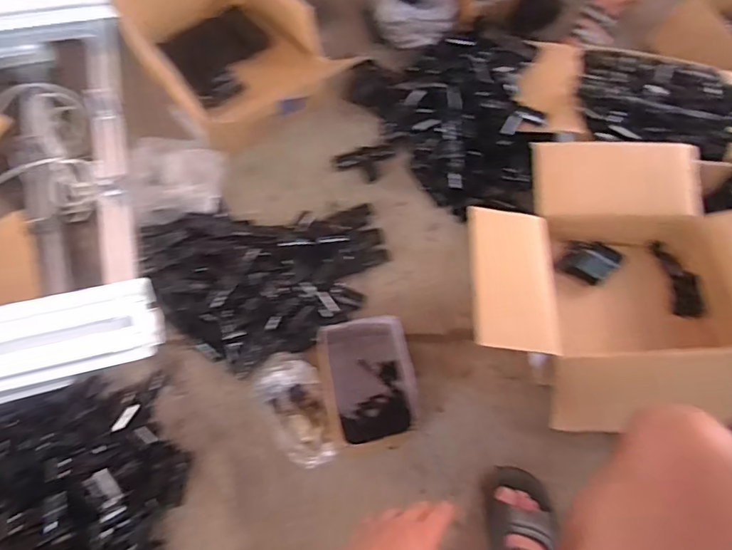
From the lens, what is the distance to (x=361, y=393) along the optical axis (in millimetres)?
912

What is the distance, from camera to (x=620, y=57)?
3.697 feet

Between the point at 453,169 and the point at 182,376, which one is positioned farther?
the point at 453,169

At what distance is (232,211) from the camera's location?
40.81 inches

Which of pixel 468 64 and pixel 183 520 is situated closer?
pixel 183 520

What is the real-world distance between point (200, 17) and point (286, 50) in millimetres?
200

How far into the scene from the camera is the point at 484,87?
1.060 metres

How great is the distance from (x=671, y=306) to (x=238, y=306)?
79.4 centimetres

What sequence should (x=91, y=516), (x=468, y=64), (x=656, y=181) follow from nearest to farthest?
1. (x=91, y=516)
2. (x=656, y=181)
3. (x=468, y=64)

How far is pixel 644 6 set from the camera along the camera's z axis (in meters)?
1.345

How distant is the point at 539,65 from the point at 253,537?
104.4cm

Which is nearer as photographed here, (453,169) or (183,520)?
(183,520)

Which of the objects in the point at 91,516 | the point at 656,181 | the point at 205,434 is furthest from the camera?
the point at 656,181

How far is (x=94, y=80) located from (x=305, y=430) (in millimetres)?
808

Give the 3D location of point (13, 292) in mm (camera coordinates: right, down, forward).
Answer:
(-632, 31, 911)

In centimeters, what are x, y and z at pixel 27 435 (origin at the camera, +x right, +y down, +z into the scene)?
(-53.8, 25.5, 80.6)

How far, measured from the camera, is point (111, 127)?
3.084 ft

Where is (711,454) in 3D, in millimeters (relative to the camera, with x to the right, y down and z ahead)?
(315, 164, 463)

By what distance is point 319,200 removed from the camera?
104.8 centimetres

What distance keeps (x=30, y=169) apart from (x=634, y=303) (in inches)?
46.73

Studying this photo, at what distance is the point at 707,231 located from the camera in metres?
0.908

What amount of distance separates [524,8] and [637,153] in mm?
529

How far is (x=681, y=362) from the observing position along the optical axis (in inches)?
33.21
